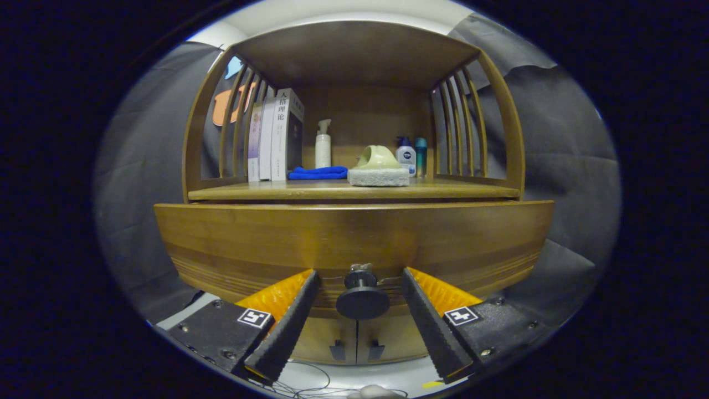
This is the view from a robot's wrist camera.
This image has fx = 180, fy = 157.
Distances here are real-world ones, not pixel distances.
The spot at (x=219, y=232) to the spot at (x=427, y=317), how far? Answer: 18.4 centimetres
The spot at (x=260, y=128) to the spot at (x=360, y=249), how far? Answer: 42.2 centimetres
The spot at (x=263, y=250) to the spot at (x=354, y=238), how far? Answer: 8.0 centimetres
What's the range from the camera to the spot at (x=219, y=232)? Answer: 12.7 centimetres
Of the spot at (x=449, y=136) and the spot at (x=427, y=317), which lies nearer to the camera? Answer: the spot at (x=427, y=317)
